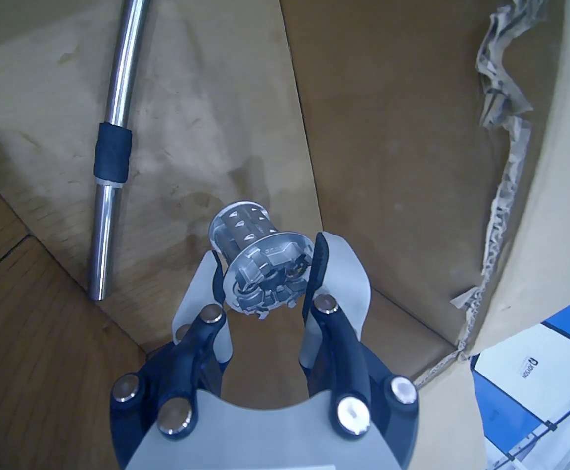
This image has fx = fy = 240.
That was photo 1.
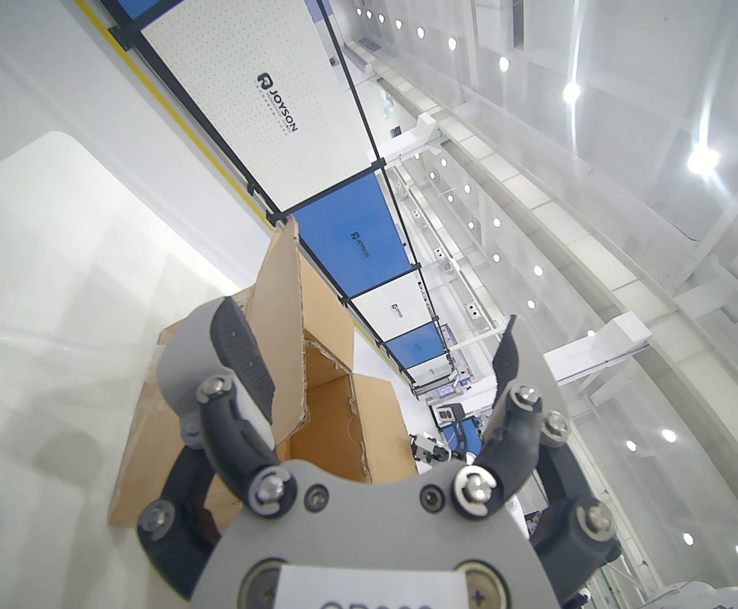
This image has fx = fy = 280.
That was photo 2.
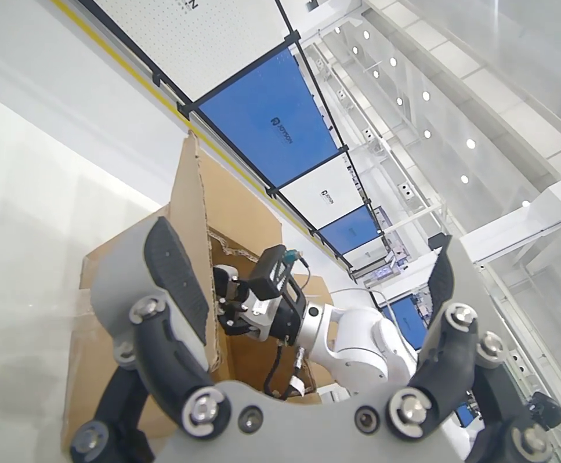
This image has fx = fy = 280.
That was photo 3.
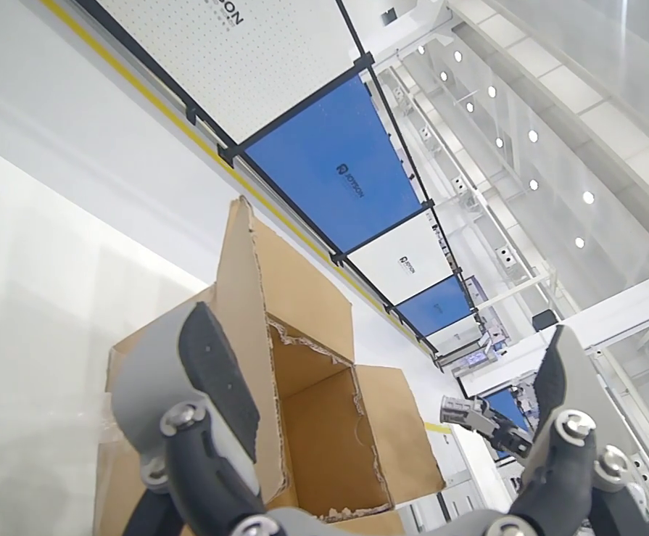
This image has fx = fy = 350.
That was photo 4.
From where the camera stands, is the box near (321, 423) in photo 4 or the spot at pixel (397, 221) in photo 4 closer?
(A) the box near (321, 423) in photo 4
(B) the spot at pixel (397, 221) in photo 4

A

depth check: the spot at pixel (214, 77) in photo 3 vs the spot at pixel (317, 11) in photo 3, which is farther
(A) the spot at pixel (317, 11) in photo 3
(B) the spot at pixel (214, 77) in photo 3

A

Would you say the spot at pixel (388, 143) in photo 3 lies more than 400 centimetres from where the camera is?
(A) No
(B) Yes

B

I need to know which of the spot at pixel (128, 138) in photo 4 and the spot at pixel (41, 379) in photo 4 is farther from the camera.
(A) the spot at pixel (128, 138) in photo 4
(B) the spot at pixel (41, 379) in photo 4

A

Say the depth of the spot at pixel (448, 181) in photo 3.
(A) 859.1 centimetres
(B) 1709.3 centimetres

A

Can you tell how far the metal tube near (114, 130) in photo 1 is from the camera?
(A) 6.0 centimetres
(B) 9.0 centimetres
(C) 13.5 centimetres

C

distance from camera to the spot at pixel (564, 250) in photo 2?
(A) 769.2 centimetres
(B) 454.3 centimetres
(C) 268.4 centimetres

A

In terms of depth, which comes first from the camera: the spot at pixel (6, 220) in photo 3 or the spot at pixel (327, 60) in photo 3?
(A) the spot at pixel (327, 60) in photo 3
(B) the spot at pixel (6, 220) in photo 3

B

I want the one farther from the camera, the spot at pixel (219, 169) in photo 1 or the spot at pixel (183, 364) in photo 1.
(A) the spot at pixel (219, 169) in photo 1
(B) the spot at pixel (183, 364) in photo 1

A

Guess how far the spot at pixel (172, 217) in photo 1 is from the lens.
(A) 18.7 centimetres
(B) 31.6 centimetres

A

